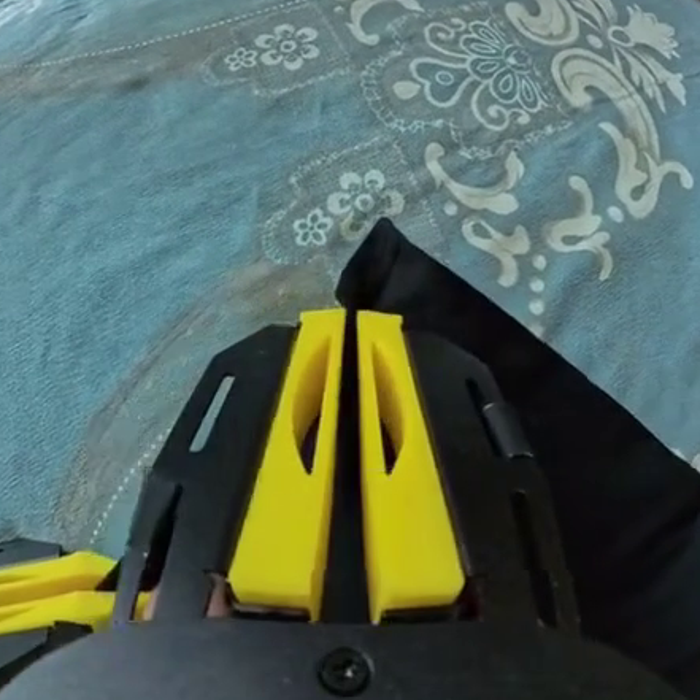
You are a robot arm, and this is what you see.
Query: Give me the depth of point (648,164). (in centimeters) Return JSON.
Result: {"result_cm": 26.5}
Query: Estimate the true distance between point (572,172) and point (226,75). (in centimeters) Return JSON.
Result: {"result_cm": 24.2}
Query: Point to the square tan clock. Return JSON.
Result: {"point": null}
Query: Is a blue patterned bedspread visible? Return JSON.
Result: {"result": true}
